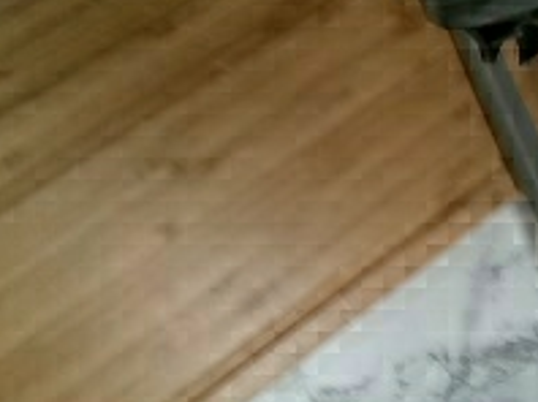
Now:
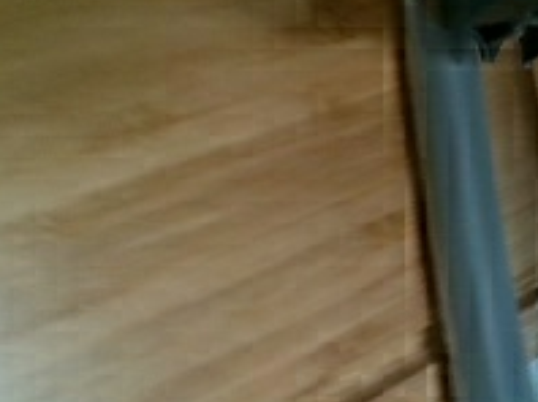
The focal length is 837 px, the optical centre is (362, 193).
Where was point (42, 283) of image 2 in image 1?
[323, 165]
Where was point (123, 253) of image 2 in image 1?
[350, 148]
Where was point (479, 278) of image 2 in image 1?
[510, 121]
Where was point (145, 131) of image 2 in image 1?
[346, 97]
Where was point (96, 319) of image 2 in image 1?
[346, 175]
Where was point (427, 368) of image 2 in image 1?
[503, 170]
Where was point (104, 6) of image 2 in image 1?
[317, 52]
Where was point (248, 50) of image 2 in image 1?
[380, 49]
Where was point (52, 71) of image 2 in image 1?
[305, 84]
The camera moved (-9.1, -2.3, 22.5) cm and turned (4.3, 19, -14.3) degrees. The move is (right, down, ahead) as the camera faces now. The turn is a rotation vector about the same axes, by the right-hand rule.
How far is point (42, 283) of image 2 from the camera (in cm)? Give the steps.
Match in image 1: (323, 165)
Lens distortion: small
Without the rotation = (323, 165) rotated by (-4.3, -19, 14.3) degrees = (33, 182)
Shift in y = 182 - 283 = -101 px
Pixels from centre = 182 - 193 = -11 px
Depth = (focal length * move down - pixels from centre * move ahead) / shift = (837 * (-2.3) - (-11) * 22.5) / (-101) = (-1925.1 - (-247.5)) / (-101) = -1677.6 / (-101) = 16.6 cm
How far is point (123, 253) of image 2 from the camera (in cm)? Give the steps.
Match in image 1: (350, 148)
Lens distortion: small
Without the rotation = (350, 148) rotated by (-4.3, -19, 14.3) degrees = (68, 172)
Shift in y = 172 - 253 = -81 px
Pixels from centre = 172 - 193 = -21 px
Depth = (focal length * move down - pixels from centre * move ahead) / shift = (837 * (-2.3) - (-21) * 22.5) / (-81) = (-1925.1 - (-472.5)) / (-81) = -1452.6 / (-81) = 17.9 cm
